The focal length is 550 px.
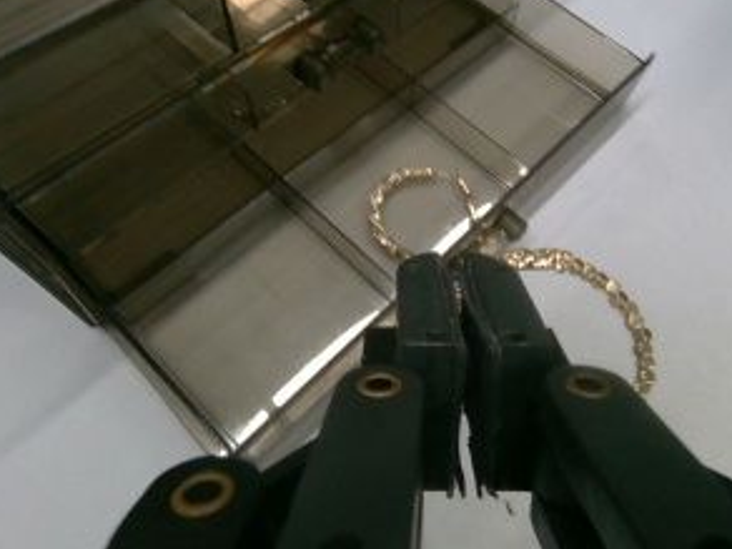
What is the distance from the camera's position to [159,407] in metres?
0.186

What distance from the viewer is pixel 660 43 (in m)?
0.264

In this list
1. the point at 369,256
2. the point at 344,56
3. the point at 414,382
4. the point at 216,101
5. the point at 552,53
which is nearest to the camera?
the point at 414,382

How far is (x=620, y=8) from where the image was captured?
0.275 metres

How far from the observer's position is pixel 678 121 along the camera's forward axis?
24.2cm

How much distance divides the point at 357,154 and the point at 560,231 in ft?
0.294

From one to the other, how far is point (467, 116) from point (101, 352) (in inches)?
6.86

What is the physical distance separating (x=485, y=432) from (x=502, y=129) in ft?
0.604

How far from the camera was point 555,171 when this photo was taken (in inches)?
9.00

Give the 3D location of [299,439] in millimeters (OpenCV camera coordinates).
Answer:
(-21, 54, 181)

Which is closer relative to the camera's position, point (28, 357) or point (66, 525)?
point (66, 525)

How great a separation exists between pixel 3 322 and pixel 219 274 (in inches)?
2.98

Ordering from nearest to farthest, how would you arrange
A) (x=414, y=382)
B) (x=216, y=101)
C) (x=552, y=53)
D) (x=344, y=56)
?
(x=414, y=382) → (x=216, y=101) → (x=344, y=56) → (x=552, y=53)

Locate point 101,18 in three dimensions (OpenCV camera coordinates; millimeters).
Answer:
(-58, -56, 122)

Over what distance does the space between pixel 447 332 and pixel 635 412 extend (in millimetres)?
28

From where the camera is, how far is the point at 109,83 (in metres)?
0.136

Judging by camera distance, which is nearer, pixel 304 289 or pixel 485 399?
pixel 485 399

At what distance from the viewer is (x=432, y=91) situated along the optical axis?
9.65 inches

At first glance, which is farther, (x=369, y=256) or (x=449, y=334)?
(x=369, y=256)

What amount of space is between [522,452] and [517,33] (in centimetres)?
23.9

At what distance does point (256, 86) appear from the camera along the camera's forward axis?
174mm

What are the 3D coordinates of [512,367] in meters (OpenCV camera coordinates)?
(0.021, 0.013, 0.076)

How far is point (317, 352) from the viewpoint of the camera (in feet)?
0.631
